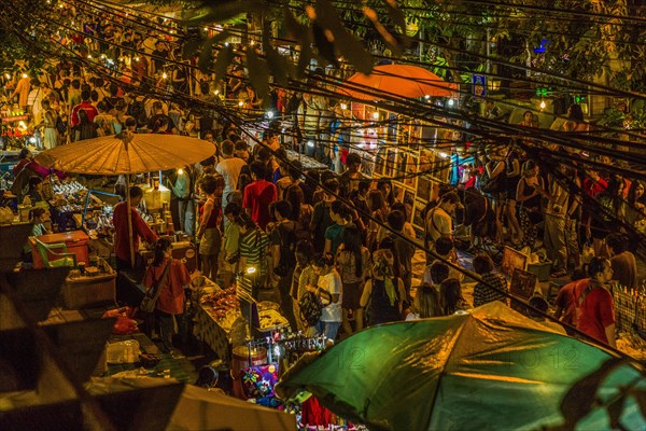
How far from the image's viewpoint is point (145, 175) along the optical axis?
1479 centimetres

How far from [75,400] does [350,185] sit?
33.1ft

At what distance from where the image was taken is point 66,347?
9.09 feet

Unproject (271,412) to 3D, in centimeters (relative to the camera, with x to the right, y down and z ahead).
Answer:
(-20, 78, 323)

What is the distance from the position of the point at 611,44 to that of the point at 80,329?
11282mm

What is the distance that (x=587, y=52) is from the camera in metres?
13.1

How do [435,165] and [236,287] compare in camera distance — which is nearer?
[236,287]

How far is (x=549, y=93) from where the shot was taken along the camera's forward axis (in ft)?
50.3

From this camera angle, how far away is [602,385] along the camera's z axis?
4.25 meters

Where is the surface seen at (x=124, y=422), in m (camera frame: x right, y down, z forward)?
(-0.58, 0.61, 2.40)

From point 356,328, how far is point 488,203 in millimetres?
4102

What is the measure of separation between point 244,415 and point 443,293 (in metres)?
4.46

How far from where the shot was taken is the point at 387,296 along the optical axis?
28.6ft

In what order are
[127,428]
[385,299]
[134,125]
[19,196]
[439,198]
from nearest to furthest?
[127,428] < [385,299] < [439,198] < [19,196] < [134,125]

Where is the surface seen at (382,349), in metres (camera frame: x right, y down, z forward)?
(0.37, 0.82, 5.02)

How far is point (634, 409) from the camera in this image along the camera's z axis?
157 inches

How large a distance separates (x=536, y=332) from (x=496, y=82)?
13.1 metres

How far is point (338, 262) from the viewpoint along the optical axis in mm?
8836

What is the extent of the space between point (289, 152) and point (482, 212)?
24.4ft

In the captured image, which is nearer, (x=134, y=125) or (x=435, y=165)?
(x=435, y=165)

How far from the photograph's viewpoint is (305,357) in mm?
5391

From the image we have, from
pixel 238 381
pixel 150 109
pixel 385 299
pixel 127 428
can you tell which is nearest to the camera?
pixel 127 428

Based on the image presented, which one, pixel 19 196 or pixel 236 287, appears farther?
pixel 19 196
